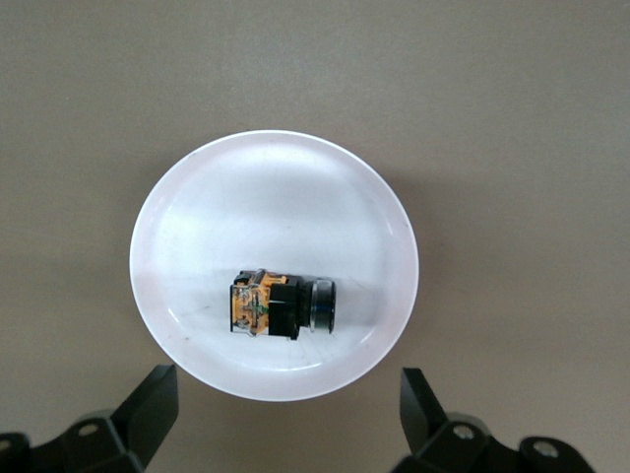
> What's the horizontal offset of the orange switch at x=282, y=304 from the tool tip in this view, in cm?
left 1.1 cm
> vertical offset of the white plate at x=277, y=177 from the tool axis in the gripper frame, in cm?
up 8.8 cm
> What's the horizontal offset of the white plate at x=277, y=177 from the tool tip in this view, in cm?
left 1.4 cm
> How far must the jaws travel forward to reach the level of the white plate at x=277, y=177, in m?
about 0.091 m
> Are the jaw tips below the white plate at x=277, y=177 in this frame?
yes
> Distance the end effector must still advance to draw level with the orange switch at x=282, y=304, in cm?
about 7.6 cm
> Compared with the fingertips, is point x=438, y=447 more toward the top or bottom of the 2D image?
bottom
